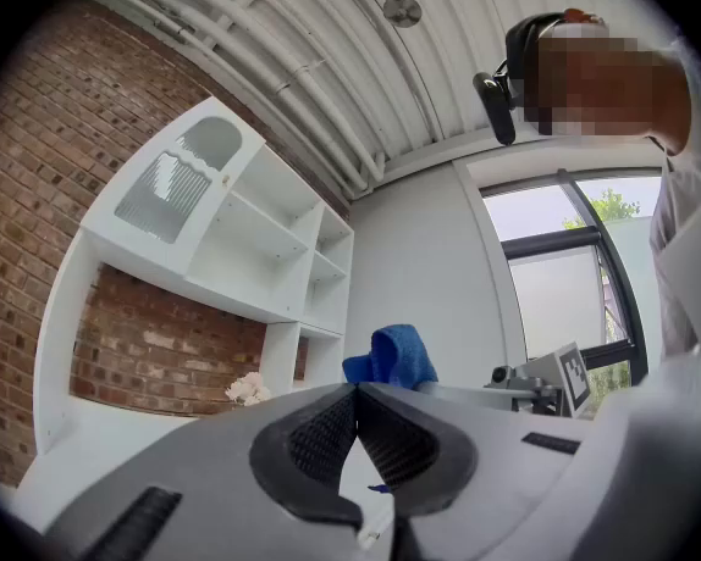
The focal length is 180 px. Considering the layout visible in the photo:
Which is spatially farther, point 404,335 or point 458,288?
point 458,288

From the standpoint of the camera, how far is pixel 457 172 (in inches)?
51.23

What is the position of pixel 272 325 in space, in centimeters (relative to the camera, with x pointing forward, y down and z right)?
(76.9, 19.6, -34.4)

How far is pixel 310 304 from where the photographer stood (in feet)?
3.507

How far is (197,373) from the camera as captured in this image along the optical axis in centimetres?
56.3

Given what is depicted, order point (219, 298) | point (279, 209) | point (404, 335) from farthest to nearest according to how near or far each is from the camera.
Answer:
point (279, 209)
point (219, 298)
point (404, 335)

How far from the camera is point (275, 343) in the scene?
2.339 ft

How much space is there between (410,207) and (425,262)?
1.819 feet

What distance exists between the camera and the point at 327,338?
36.52 inches

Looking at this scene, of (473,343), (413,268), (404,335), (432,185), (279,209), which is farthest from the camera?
(432,185)

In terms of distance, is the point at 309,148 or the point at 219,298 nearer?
the point at 219,298

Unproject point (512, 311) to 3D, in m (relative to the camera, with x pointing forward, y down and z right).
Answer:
(0.758, 0.153, 0.832)

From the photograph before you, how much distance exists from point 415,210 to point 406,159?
601 millimetres

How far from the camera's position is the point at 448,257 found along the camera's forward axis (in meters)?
1.087

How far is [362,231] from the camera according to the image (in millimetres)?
1628

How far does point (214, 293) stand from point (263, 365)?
1.339 ft

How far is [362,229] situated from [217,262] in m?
1.223

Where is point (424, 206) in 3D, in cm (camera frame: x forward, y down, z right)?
(136.4, -59.5, 58.5)

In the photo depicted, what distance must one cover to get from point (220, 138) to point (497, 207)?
6.406 feet

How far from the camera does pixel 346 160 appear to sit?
1298 mm

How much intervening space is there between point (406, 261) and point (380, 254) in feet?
0.744

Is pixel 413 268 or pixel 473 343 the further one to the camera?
pixel 413 268

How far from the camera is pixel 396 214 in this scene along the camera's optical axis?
4.900 ft
